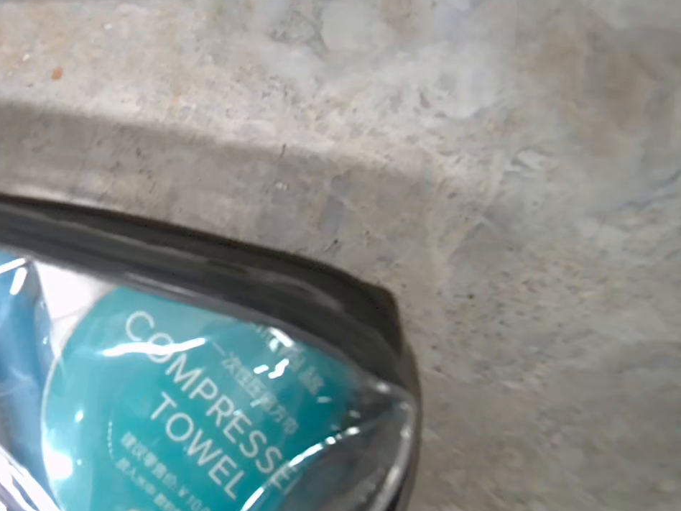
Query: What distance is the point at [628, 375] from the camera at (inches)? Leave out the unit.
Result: 4.8
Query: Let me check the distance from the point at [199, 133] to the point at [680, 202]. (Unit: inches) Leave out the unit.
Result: 4.1
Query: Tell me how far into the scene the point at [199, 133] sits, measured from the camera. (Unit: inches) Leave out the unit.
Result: 5.2
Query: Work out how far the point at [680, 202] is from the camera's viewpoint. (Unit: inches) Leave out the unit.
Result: 4.9
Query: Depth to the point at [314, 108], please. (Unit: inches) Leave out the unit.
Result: 5.1
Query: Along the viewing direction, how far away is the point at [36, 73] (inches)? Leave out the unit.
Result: 5.3
